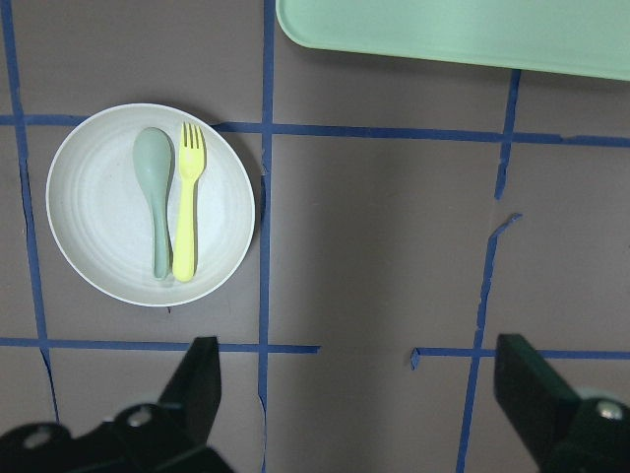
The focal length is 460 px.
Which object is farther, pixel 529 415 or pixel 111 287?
pixel 111 287

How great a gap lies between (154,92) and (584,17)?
409mm

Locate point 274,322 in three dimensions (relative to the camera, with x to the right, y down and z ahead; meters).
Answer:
(-0.053, 0.096, 0.501)

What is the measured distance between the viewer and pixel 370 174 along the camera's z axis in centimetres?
46.1

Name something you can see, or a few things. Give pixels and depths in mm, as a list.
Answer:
- yellow fork (185,218): 455 mm
- pale green tray (453,30): 425 mm
- grey-green spoon (156,197): 446 mm

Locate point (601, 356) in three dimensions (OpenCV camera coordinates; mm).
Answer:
(317, 138, 523)

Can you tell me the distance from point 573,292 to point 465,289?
12.0 centimetres

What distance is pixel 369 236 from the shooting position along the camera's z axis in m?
0.478

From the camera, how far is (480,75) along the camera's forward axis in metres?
0.439

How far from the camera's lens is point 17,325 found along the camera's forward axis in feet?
1.616

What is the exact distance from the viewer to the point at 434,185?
1.527ft

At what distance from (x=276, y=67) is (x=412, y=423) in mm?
418

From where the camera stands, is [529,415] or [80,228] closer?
[529,415]

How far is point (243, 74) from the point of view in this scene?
43.4 centimetres

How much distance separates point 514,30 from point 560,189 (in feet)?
0.538

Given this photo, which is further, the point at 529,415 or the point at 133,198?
the point at 133,198

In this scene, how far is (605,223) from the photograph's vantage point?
0.481 meters

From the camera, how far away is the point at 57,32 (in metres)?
0.420
